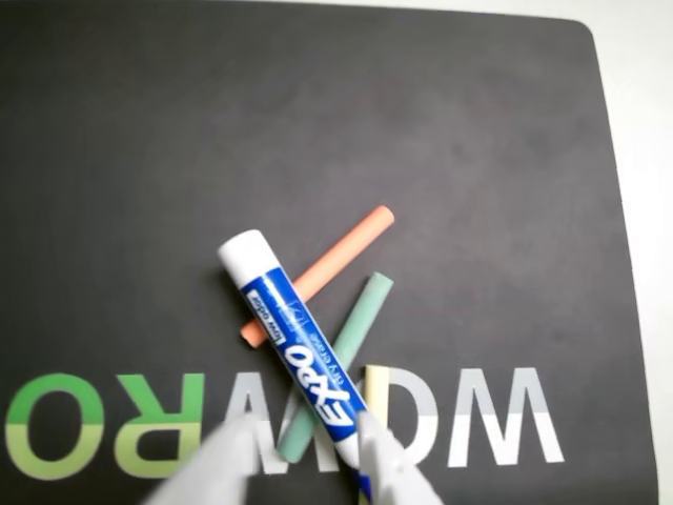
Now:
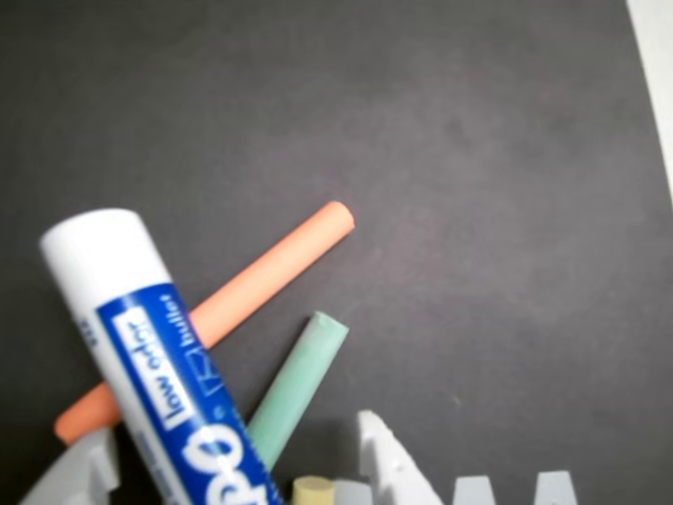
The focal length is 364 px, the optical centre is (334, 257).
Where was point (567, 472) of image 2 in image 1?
[534, 368]
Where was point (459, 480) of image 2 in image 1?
[462, 370]
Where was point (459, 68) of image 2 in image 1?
[460, 108]
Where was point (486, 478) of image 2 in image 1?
[480, 369]
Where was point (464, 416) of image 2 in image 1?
[465, 333]
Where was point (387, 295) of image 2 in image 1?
[416, 261]
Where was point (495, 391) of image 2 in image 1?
[486, 319]
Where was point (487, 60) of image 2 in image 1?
[480, 99]
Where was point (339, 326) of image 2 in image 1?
[387, 280]
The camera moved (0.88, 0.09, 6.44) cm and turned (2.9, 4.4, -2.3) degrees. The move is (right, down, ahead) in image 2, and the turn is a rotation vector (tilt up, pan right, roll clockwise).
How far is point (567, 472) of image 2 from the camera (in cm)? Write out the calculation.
In image 1: (534, 368)
Lens distortion: small
With the camera's turn undone = (534, 368) rotated by (-2.9, -4.4, 2.3) degrees = (497, 391)
Shift in y = 391 − 472 = -81 px
Pixels from centre = 391 − 257 = 134 px
Depth = (focal length × move down − pixels from centre × move ahead) ÷ shift = (364 × 0.09 − 134 × 6.44) ÷ (-81) = (32.76 − 862.96) ÷ (-81) = -830.2 ÷ (-81) = 10.2 cm
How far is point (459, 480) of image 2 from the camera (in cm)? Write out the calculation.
In image 1: (462, 370)
Lens distortion: small
With the camera's turn undone = (462, 370) rotated by (-2.9, -4.4, 2.3) degrees = (428, 392)
Shift in y = 392 − 480 = -88 px
Pixels from centre = 392 − 257 = 135 px
Depth = (focal length × move down − pixels from centre × move ahead) ÷ shift = (364 × 0.09 − 135 × 6.44) ÷ (-88) = (32.76 − 869.4) ÷ (-88) = -836.64 ÷ (-88) = 9.5 cm
